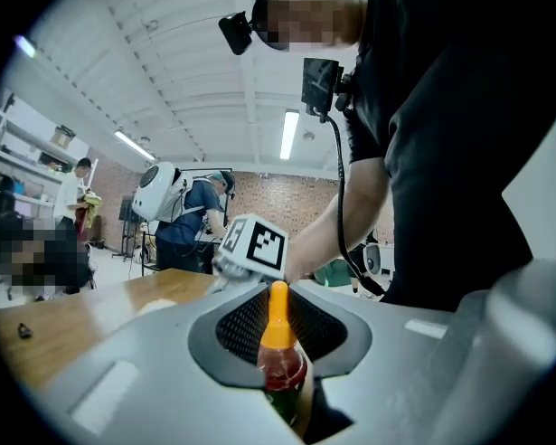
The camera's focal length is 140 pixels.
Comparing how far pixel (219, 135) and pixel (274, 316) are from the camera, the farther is pixel (219, 135).
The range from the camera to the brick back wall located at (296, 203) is 334 cm.
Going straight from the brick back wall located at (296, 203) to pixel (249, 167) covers 156 cm.
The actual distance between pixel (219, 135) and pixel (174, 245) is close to 279 cm.
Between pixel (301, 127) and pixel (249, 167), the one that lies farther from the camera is pixel (249, 167).
